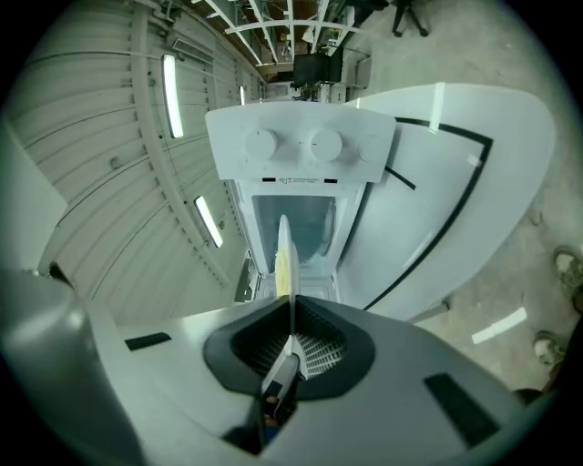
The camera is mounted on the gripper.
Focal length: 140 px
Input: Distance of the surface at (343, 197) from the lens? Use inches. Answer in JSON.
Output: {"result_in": 9.1}
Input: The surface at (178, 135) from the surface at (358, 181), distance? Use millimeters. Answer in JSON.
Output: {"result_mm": 2295}
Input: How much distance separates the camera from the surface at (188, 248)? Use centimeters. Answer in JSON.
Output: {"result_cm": 218.5}
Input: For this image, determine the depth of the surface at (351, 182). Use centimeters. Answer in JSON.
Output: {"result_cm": 21.0}
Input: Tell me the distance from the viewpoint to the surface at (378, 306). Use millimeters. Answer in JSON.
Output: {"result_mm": 202}
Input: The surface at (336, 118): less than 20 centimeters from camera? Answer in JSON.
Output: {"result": true}
